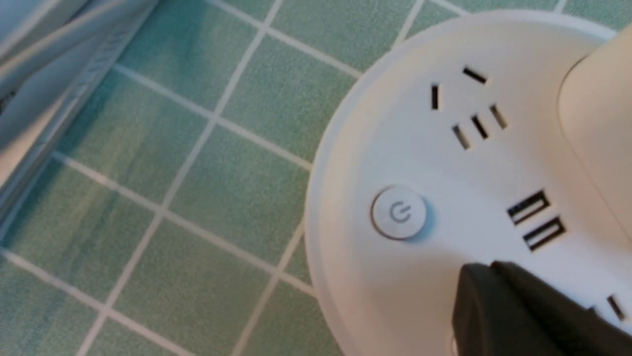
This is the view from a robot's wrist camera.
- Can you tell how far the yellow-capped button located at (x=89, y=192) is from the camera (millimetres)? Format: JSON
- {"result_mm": null}
- Estimate the real-world distance between the spot at (x=45, y=296) and the spot at (x=497, y=224). I need it in millimetres. Format: JSON
- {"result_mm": 152}
- From this vantage point, how far off is the sockets located at (x=469, y=106) (millimetres)? Format: JSON
- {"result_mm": 134}
